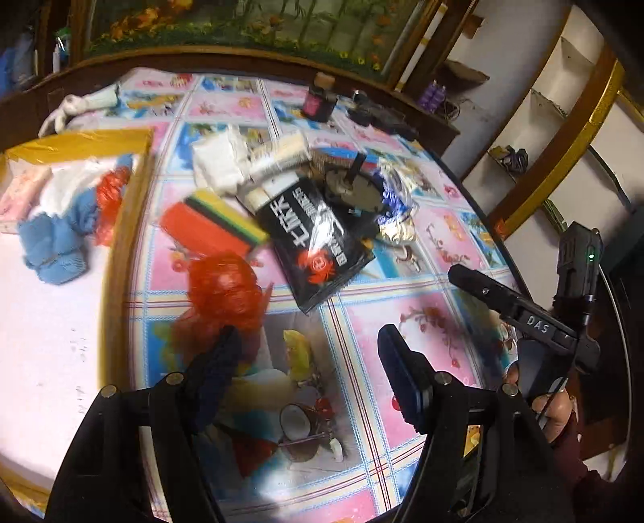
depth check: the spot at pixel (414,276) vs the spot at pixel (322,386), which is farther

The spot at pixel (414,276), by depth.

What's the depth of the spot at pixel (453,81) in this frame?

1.081 metres or so.

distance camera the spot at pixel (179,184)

0.209 metres.

